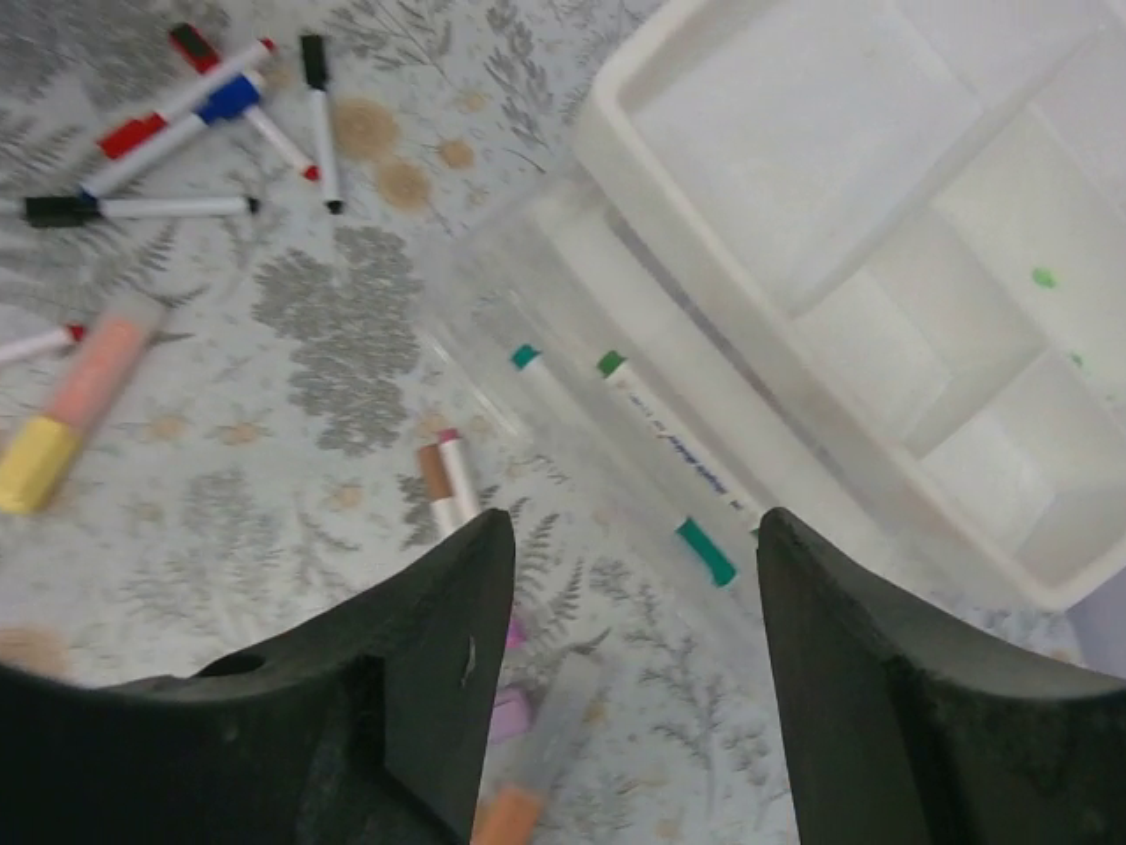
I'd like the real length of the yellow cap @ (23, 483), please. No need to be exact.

44 mm

